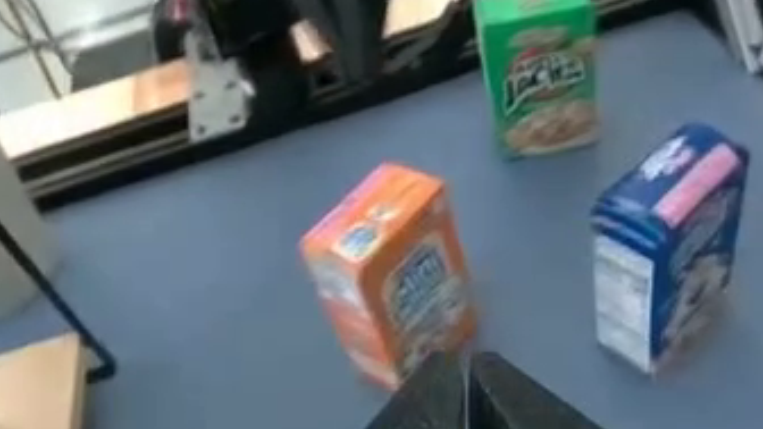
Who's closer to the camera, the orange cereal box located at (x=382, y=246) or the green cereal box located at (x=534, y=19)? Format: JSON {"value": "orange cereal box"}
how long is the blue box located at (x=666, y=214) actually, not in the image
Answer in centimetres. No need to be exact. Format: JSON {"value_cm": 13}
